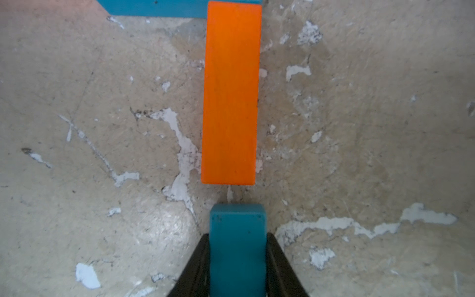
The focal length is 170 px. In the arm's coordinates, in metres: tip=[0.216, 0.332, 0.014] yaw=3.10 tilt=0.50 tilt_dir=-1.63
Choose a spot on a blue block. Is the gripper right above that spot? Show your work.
Blue block: pixel (238, 223)
Going straight down, the gripper lands at: (237, 243)
Offset right in the picture ≈ 0.000 m
Offset up in the picture ≈ 0.015 m
Picture right, in the arm's axes = (cos(yaw), sin(yaw)) = (cos(3.10), sin(3.10)) = (-0.999, 0.042)
Picture up, in the arm's axes = (-sin(yaw), cos(yaw)) = (-0.042, -0.999)
Move = offset right × picture right + offset up × picture up = 0.000 × (-0.999, 0.042) + 0.015 × (-0.042, -0.999) = (-0.001, -0.015) m
Target = tip + move = (0.216, 0.332) + (-0.001, -0.015) = (0.215, 0.317) m
Distance to move = √((-0.001)² + (-0.015)²) = 0.015 m
Lined up (within 0.02 m)? 0.015 < 0.02, so yes
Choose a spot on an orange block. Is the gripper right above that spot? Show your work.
Orange block: pixel (233, 31)
Going straight down, the gripper lands at: (237, 243)
Offset right in the picture ≈ -0.002 m
Offset up in the picture ≈ 0.107 m
Picture right, in the arm's axes = (cos(yaw), sin(yaw)) = (cos(3.10), sin(3.10)) = (-0.999, 0.042)
Picture up, in the arm's axes = (-sin(yaw), cos(yaw)) = (-0.042, -0.999)
Move = offset right × picture right + offset up × picture up = -0.002 × (-0.999, 0.042) + 0.107 × (-0.042, -0.999) = (-0.002, -0.107) m
Target = tip + move = (0.216, 0.332) + (-0.002, -0.107) = (0.214, 0.225) m
Distance to move = √((-0.002)² + (-0.107)²) = 0.107 m
Lined up (within 0.02 m)? 0.107 ≥ 0.02, so no
